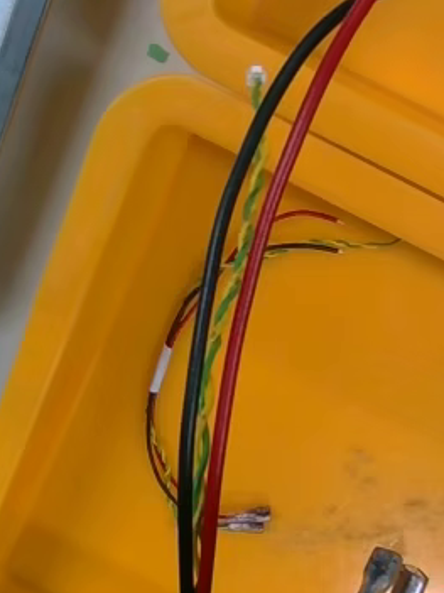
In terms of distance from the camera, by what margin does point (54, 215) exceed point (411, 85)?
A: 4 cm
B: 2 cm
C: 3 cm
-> A
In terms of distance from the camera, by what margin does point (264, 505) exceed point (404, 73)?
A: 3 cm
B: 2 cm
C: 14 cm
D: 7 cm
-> D
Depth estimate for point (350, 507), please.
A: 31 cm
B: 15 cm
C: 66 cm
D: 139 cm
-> A
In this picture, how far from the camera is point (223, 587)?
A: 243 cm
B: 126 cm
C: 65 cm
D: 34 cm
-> D
